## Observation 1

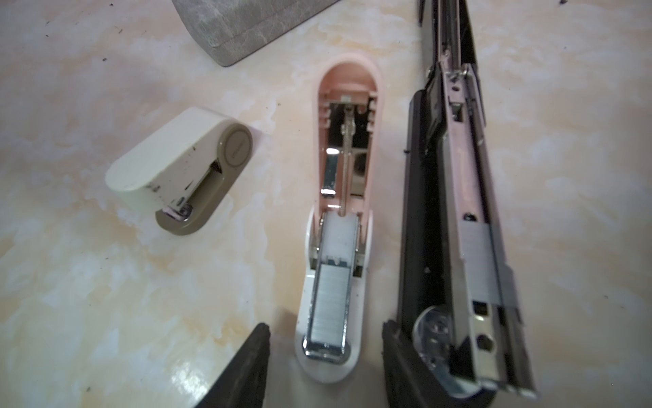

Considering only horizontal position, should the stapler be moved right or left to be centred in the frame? Right
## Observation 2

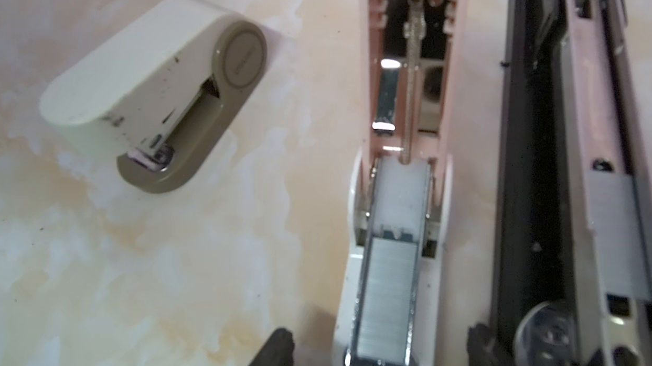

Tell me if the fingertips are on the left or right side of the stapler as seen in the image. Right
